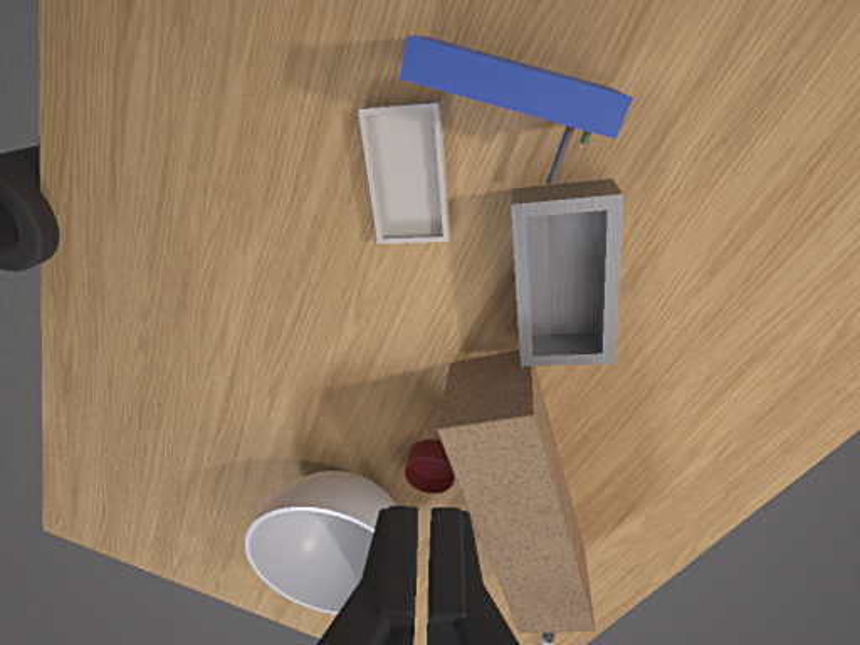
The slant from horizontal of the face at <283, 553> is 74°.
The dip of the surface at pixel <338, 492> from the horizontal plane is 80°.
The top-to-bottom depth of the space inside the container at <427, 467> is 1.8 centimetres.
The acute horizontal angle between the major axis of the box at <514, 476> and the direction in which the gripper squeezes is 70°.
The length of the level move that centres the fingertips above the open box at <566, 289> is 7.0 centimetres.
